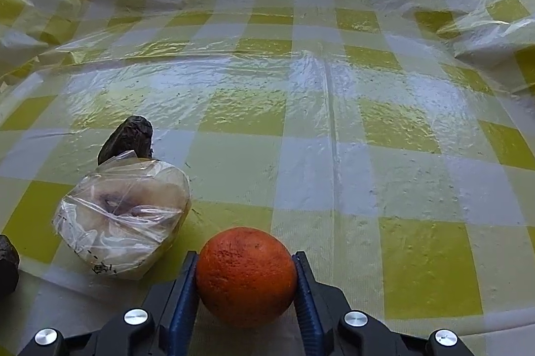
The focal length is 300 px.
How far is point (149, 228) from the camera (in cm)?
11.8
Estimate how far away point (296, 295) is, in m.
0.102
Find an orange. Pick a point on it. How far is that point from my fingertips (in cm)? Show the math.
Where the fingertips would meet: at (248, 270), depth: about 12.9 cm
Orange: at (245, 267), depth: about 9.7 cm
Ahead = object depth - fingertip depth = 9.7 - 12.9 = -3.2 cm
Right of the fingertips: about -0.1 cm
Down from the fingertips: about -1.0 cm
Total distance = sqrt(ahead^2 + right^2 + down^2) = sqrt((-3.2)^2 + (-0.1)^2 + (-1.0)^2) = 3.4 cm
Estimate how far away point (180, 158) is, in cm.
18.4
